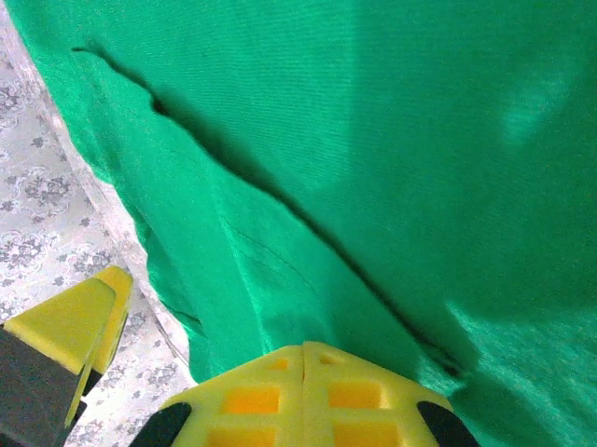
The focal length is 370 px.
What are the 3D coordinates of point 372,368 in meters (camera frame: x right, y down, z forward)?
(0.015, 0.030, 0.076)

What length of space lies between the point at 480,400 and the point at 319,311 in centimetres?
4.4

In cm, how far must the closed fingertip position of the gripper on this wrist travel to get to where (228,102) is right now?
7.0

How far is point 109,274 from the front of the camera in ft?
0.698

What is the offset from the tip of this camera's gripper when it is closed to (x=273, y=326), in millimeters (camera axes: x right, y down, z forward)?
(-10, -2, 26)

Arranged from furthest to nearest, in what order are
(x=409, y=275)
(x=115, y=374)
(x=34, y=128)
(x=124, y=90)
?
(x=115, y=374) > (x=34, y=128) > (x=124, y=90) > (x=409, y=275)

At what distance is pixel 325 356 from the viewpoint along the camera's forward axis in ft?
0.274

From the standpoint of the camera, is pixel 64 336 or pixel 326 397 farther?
pixel 64 336

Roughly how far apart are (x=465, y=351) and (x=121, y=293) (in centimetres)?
20.0

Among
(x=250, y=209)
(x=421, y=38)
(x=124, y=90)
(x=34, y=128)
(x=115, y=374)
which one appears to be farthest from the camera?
(x=115, y=374)

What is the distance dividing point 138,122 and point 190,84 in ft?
0.157

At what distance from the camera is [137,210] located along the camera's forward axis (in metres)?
0.217

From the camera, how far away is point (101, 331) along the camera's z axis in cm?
16.5

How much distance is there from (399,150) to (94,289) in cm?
16.4

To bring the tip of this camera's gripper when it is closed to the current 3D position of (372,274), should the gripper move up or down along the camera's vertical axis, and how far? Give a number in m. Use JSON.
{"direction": "up", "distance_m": 0.024}

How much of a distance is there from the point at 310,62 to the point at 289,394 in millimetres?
61

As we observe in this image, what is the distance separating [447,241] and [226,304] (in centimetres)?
12.7

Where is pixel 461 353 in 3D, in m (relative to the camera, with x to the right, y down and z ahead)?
(0.033, 0.026, 0.074)

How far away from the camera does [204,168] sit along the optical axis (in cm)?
11.3

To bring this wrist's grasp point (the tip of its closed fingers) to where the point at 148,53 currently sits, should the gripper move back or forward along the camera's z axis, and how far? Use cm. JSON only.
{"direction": "forward", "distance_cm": 2.0}

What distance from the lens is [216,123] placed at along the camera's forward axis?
104mm

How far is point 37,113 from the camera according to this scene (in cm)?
44.6

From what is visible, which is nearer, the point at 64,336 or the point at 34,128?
the point at 64,336

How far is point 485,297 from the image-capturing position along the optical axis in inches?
2.46

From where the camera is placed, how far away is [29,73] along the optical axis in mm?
302

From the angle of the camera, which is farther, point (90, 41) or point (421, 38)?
point (90, 41)

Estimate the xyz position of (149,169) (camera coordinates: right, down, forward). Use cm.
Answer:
(-6.5, -2.4, 15.8)
